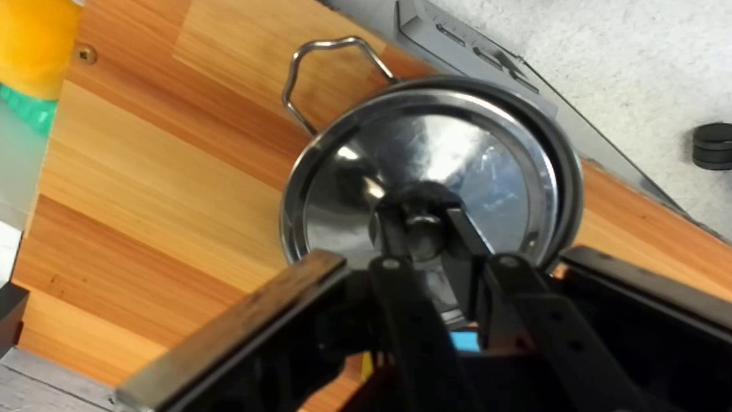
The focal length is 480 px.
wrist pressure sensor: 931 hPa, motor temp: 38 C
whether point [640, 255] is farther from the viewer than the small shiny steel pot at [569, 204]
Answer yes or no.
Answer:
Yes.
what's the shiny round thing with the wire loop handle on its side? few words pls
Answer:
a metal pot
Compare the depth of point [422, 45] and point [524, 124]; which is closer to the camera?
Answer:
point [524, 124]
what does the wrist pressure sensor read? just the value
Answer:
931 hPa
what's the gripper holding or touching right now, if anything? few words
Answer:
the knob on a metal lid
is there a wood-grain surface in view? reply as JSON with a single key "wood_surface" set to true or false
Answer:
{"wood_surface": true}
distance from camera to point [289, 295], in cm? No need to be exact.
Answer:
11
